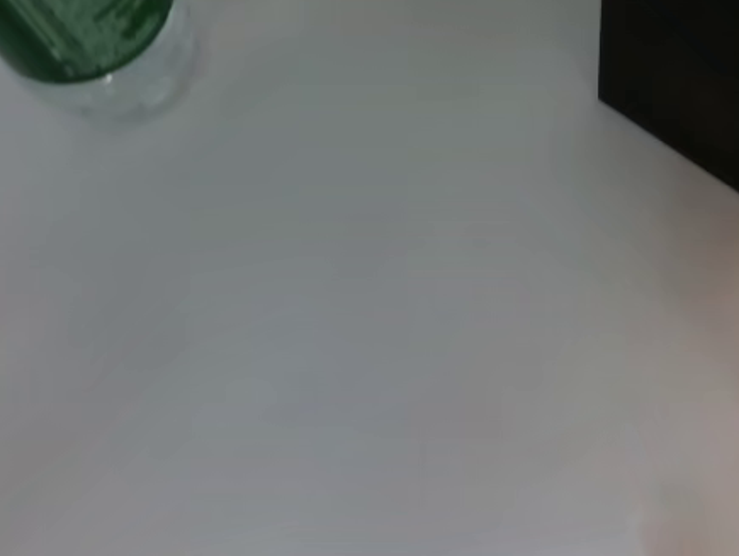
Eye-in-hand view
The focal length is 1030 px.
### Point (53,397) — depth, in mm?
304

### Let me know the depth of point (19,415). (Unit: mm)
304

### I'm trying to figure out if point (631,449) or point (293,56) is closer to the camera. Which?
point (631,449)

